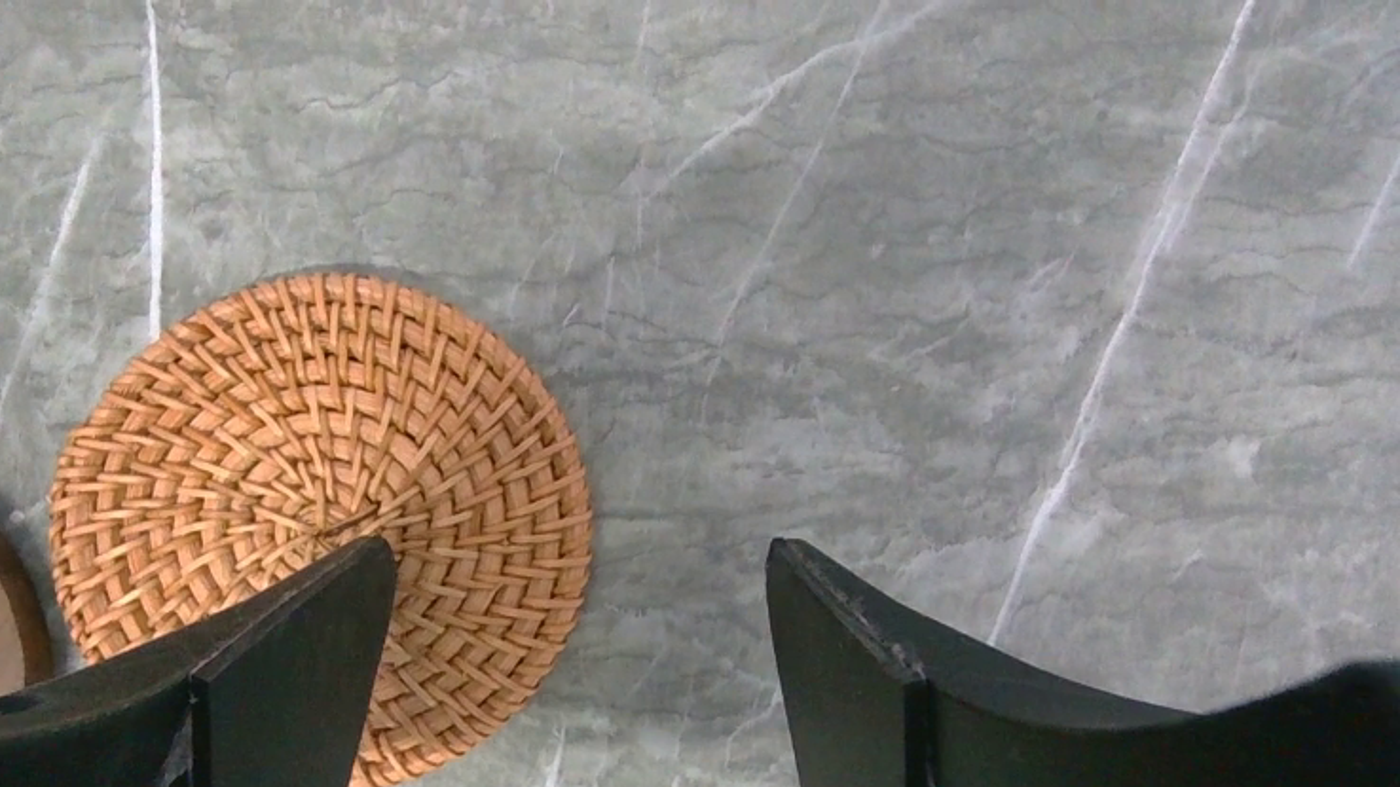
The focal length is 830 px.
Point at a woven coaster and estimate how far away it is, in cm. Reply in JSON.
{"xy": [325, 418], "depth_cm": 15.4}
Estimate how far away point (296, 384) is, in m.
0.154
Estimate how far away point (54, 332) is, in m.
0.155
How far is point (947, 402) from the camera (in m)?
0.168
